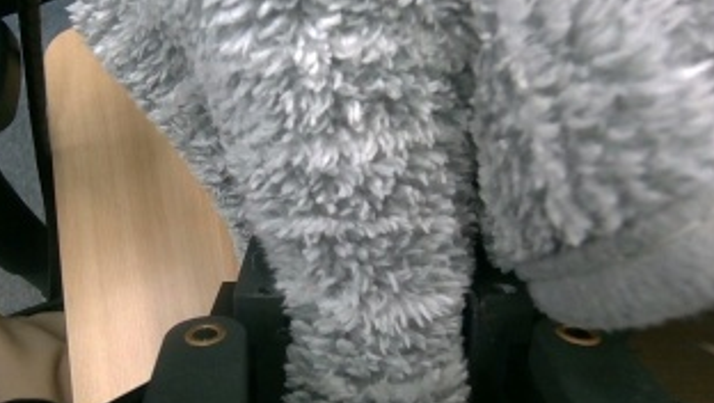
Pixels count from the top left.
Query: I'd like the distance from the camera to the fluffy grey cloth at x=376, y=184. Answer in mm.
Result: around 71 mm
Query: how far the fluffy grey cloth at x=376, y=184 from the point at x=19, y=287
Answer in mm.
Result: around 1179 mm
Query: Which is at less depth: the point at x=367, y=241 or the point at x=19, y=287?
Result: the point at x=367, y=241
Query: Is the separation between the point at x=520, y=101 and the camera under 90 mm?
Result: yes
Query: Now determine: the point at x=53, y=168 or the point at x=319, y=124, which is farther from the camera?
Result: the point at x=53, y=168
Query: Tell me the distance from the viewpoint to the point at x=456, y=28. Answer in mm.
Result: around 68 mm
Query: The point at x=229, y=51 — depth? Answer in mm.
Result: around 69 mm
